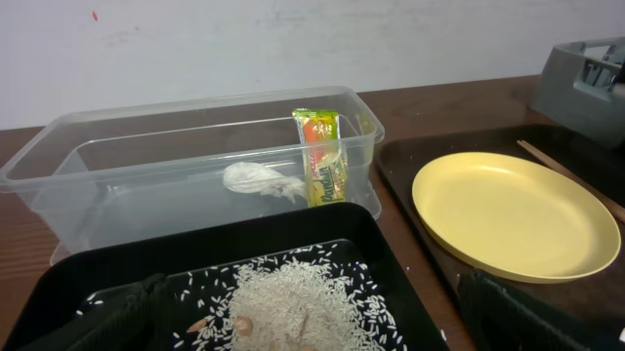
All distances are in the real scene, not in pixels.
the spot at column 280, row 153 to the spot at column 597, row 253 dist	28.9 cm
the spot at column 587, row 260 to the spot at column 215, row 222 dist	33.4 cm
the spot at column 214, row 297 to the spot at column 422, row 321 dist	16.2 cm
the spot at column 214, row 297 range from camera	25.9 cm
